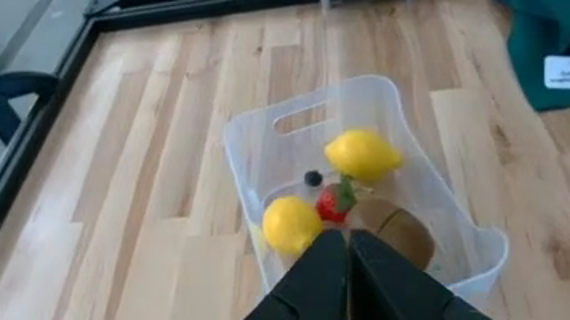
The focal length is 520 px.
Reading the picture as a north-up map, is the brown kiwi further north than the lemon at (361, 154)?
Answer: no
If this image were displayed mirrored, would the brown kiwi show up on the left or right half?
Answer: left
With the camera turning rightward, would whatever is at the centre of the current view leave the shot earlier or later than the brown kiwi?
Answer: earlier
